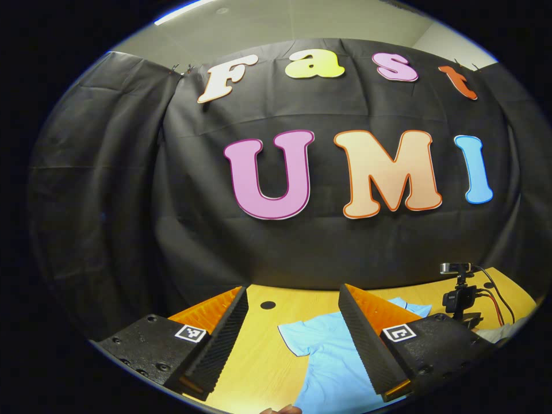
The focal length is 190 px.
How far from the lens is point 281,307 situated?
51.2cm

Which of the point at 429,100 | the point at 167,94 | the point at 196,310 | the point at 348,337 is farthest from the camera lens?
the point at 167,94

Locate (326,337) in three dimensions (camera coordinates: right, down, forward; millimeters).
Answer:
(116, 376, 340)

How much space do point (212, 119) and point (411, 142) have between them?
0.743 metres

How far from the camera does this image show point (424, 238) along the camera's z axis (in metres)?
0.427

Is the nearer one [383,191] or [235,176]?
[383,191]

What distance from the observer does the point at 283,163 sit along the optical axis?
0.555m

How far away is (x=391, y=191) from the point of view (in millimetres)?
449

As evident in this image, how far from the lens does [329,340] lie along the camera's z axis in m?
0.325

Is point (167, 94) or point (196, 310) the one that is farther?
point (167, 94)

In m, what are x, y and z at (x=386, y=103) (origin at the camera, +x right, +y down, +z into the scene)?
(0.369, -0.415, 0.456)

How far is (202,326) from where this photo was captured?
3.19 inches

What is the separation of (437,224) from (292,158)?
0.519m

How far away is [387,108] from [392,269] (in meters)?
0.624

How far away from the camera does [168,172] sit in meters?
0.711

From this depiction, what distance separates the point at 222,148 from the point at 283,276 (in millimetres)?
568

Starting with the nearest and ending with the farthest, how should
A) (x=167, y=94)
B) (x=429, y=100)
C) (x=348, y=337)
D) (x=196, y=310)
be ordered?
(x=196, y=310), (x=348, y=337), (x=429, y=100), (x=167, y=94)

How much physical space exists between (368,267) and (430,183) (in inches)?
14.43

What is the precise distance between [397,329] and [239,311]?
108 mm

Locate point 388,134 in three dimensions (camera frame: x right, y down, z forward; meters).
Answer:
(0.342, -0.259, 0.451)

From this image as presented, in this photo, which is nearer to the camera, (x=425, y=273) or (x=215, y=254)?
(x=425, y=273)

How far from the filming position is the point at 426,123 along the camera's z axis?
404mm

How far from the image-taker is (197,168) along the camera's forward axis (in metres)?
0.655
